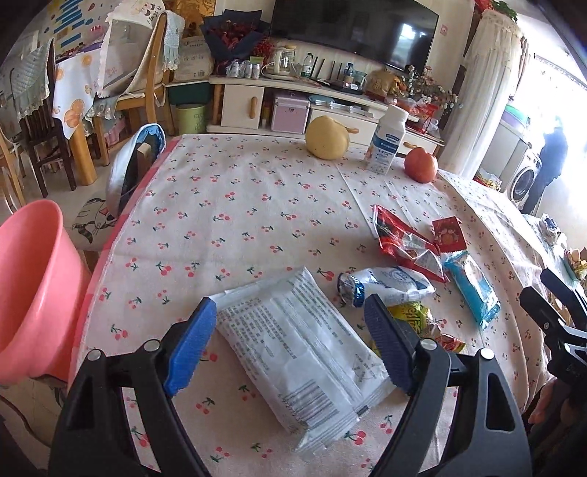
Can you tell if pixel [274, 223] is more than 60 centimeters away from the camera?

no

Work out which of pixel [250, 102] and pixel [251, 185] is closer to the camera.

pixel [251, 185]

Now determine: pixel [405, 348] or pixel [138, 117], which is farther from the camera?

pixel [138, 117]

So which is further, pixel [433, 187] or pixel [275, 111]?

pixel [275, 111]

